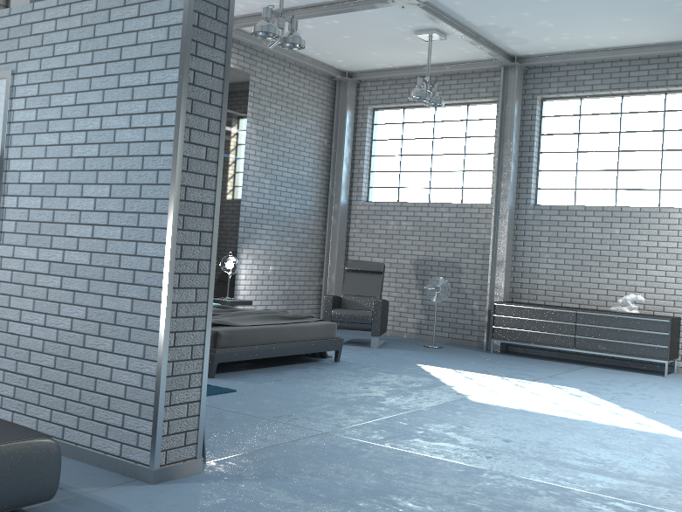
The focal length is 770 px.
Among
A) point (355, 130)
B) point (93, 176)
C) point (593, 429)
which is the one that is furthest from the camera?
point (355, 130)

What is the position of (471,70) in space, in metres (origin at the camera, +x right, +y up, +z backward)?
(1.85, 2.62, -10.79)

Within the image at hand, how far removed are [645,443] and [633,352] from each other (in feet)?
13.0

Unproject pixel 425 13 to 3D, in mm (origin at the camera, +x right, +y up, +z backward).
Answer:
(935, 2678, -8459)

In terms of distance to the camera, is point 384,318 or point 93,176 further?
point 384,318

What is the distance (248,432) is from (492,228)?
20.4ft

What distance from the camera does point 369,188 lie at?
1216cm

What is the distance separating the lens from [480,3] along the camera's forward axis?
8.32 m

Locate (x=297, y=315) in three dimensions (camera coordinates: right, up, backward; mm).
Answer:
(-463, -637, -8322)

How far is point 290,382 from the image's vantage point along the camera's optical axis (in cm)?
694

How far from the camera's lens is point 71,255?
426cm

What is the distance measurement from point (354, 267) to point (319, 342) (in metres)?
2.73

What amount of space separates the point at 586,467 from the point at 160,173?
2947 millimetres

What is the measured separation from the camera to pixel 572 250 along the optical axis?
1003cm

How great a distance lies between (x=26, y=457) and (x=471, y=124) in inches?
355

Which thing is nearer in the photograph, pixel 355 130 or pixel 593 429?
pixel 593 429

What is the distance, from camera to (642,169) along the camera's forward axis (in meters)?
9.72

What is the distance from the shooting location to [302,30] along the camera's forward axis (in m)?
9.92

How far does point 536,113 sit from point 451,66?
1.43 metres

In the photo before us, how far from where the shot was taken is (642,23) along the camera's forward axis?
8531mm

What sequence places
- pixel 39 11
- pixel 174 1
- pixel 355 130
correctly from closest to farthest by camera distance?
pixel 174 1 < pixel 39 11 < pixel 355 130

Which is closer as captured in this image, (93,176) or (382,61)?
(93,176)

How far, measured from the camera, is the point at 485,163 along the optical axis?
11.0 meters
